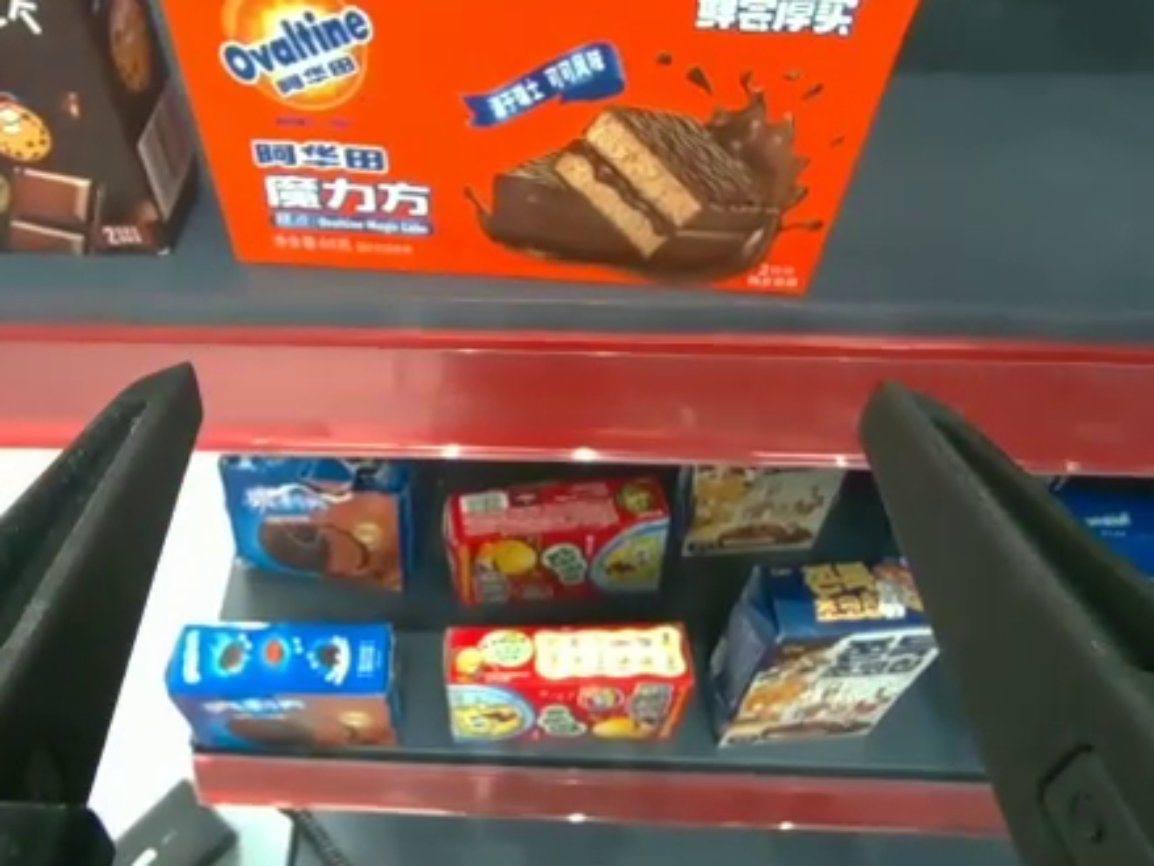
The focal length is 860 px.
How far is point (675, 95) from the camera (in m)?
0.188
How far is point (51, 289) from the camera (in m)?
0.231
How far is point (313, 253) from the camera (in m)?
0.238
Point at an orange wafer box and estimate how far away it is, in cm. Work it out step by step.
Pixel: (538, 127)
Edge pixels: (200, 131), (866, 131)
Apparent size = 866 − 200 = 666 px
Actual size ≈ 15.7 cm
Distance = focal length × actual size ÷ apparent size = 860 × 15.7 ÷ 666 = 20.3 cm
